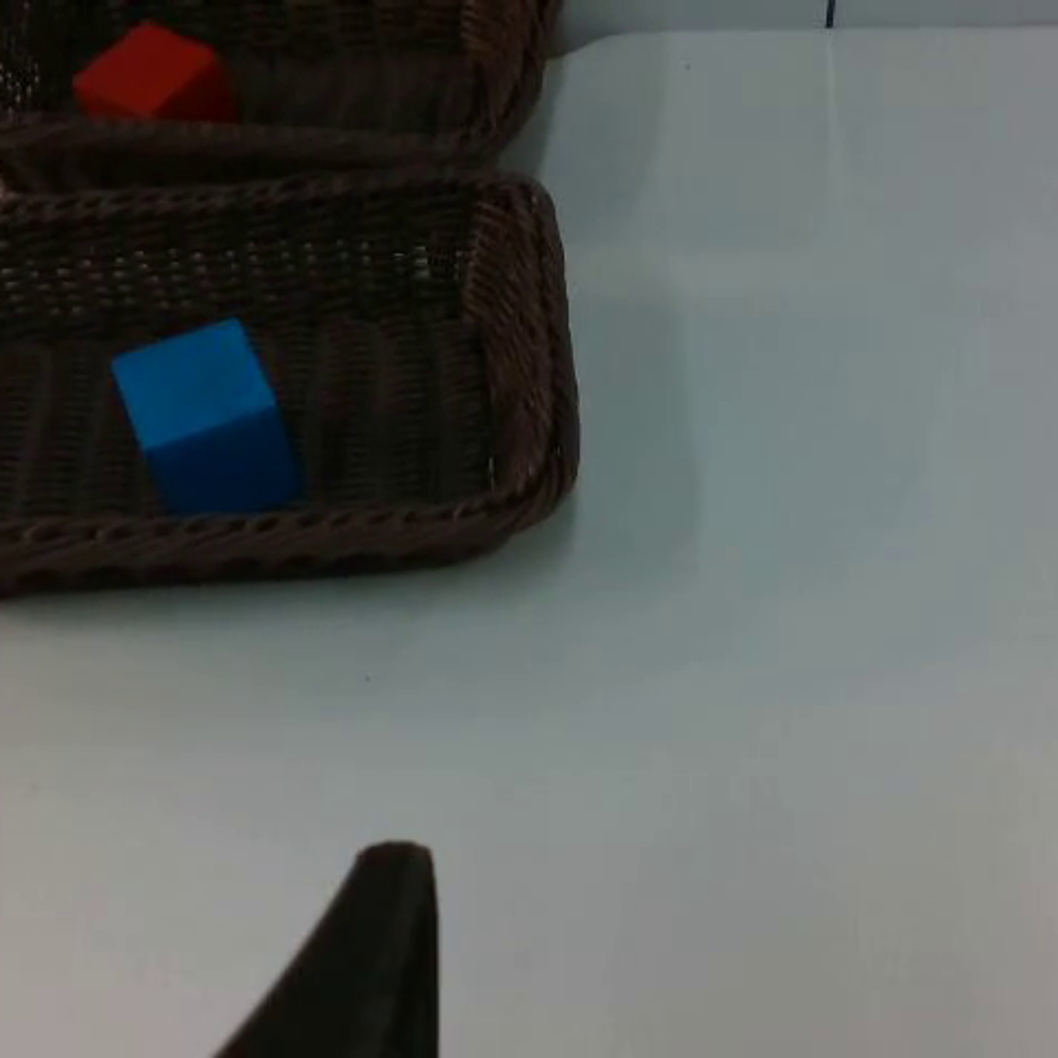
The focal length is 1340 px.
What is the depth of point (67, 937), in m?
0.419
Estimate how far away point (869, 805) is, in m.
0.427
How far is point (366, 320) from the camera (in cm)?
57.4
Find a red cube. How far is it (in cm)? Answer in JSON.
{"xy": [155, 73], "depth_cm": 60.8}
